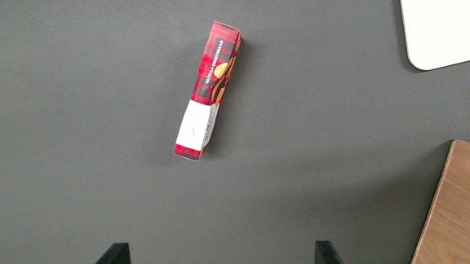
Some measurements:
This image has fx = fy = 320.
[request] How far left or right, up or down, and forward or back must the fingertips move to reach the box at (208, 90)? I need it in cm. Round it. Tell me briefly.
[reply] Should be 4cm to the left, 8cm up and 33cm forward.
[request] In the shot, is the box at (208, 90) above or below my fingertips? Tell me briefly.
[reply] The box at (208, 90) appears above the fingertips in the shot.
